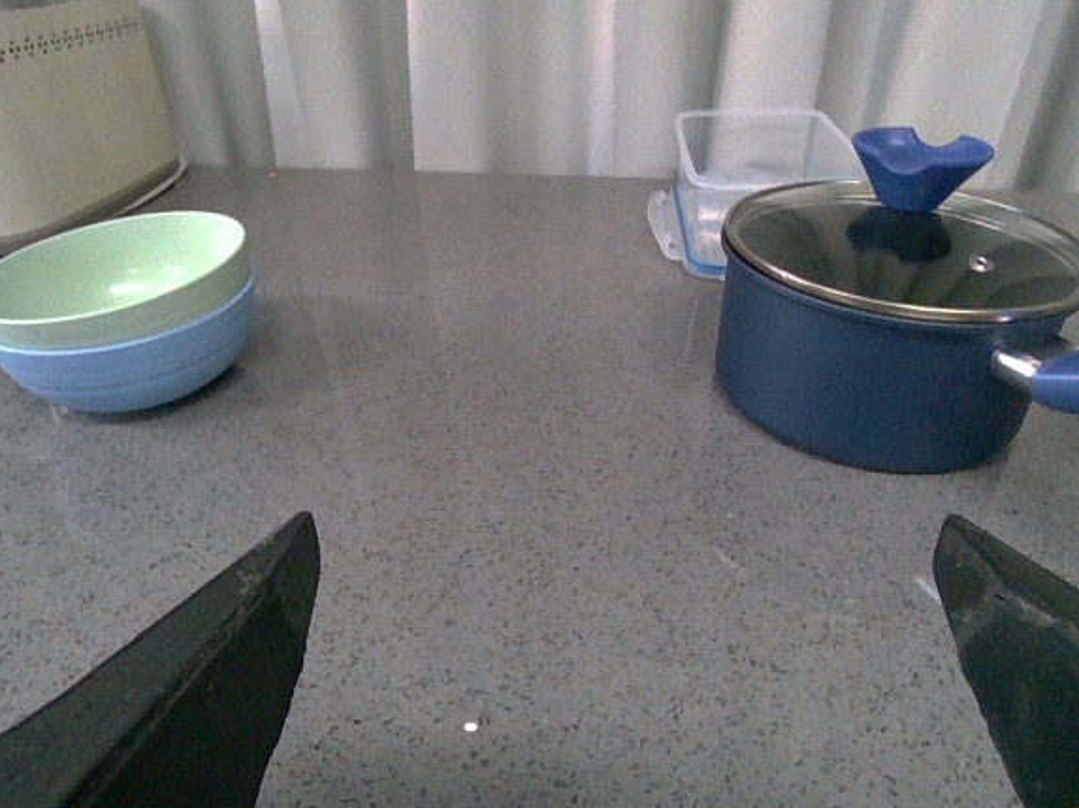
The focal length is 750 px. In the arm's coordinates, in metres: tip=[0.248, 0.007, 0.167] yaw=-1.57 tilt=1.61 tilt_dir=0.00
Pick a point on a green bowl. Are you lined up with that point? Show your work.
Green bowl: pixel (125, 279)
Spot straight below the gripper: below the picture
Gap right in the picture ≈ -0.264 m
Gap up in the picture ≈ 0.336 m
Picture right, in the arm's axes = (cos(yaw), sin(yaw)) = (cos(-1.57), sin(-1.57)) = (0.001, -1.000)
Picture up, in the arm's axes = (-sin(yaw), cos(yaw)) = (1.000, 0.001)
Move = gap right × picture right + gap up × picture up = -0.264 × (0.001, -1.000) + 0.336 × (1.000, 0.001) = (0.336, 0.264) m
Goal = tip + move = (0.248, 0.007) + (0.336, 0.264) = (0.584, 0.271) m
Length of the move = √(0.336² + 0.264²) = 0.427 m
Lined up (within 0.02 m)? 0.427 ≥ 0.02, so no
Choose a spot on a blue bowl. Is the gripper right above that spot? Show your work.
Blue bowl: pixel (155, 370)
Spot straight below the gripper: below the picture
Gap right in the picture ≈ -0.202 m
Gap up in the picture ≈ 0.238 m
Picture right, in the arm's axes = (cos(yaw), sin(yaw)) = (cos(-1.57), sin(-1.57)) = (0.001, -1.000)
Picture up, in the arm's axes = (-sin(yaw), cos(yaw)) = (1.000, 0.001)
Move = gap right × picture right + gap up × picture up = -0.202 × (0.001, -1.000) + 0.238 × (1.000, 0.001) = (0.238, 0.202) m
Goal = tip + move = (0.248, 0.007) + (0.238, 0.202) = (0.486, 0.209) m
Length of the move = √(0.238² + 0.202²) = 0.312 m
Lined up (within 0.02 m)? 0.312 ≥ 0.02, so no
